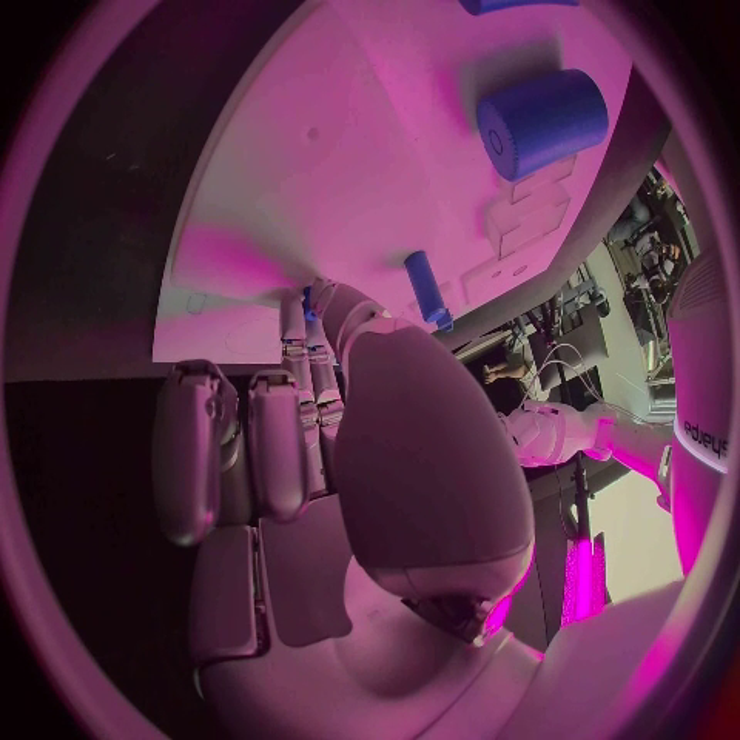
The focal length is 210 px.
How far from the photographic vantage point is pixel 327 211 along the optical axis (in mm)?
93

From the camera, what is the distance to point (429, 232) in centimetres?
13.1

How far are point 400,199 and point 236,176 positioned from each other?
0.083 m

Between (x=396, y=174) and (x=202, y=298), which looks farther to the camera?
(x=202, y=298)

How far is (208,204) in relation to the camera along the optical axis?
0.201ft

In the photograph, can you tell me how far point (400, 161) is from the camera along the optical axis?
78 mm

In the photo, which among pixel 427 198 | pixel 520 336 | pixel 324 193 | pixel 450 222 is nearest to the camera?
pixel 324 193

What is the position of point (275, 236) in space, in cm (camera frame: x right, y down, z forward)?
(-4.6, -5.5, 9.3)

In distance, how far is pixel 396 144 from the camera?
7.0cm

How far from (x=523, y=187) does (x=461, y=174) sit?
0.045 m

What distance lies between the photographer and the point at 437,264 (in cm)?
17.2

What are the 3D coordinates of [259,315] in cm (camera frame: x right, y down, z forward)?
(-8.4, -3.4, 15.1)

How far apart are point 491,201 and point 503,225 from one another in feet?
0.055

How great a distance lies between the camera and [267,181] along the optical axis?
0.217ft

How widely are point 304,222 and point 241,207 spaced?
1.28 inches

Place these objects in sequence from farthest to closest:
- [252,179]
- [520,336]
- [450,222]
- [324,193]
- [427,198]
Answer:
[520,336] > [450,222] > [427,198] > [324,193] > [252,179]

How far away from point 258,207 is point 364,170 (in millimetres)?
50

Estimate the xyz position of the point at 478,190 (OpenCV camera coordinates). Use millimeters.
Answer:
(74, -93, 104)

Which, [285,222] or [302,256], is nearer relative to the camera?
[285,222]

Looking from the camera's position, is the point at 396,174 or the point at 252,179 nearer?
the point at 252,179

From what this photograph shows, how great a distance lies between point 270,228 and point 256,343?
0.404ft

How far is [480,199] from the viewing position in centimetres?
11.1

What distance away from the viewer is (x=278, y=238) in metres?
0.094
